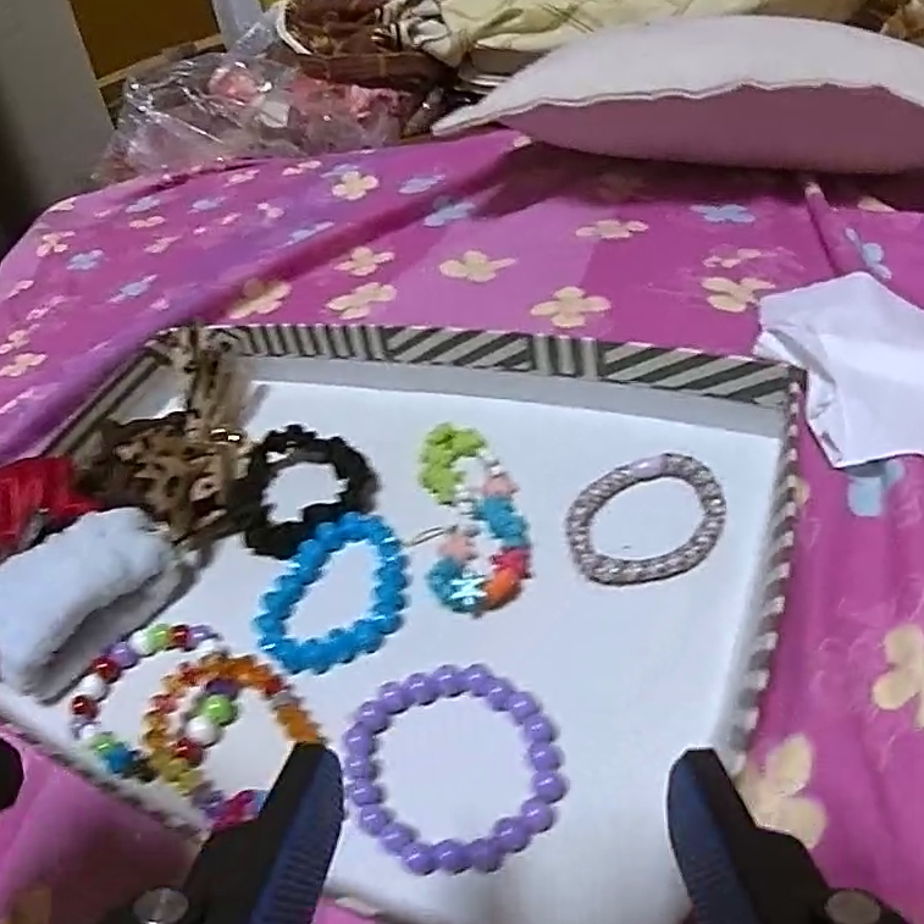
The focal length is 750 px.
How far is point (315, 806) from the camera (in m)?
0.10
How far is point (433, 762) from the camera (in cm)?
22.3
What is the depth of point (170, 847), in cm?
21.6
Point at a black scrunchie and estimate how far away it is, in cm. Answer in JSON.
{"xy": [283, 448], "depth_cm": 32.2}
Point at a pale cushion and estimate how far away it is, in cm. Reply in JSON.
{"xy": [703, 90], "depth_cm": 37.8}
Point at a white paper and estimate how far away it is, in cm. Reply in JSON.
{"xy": [900, 382], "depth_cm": 28.0}
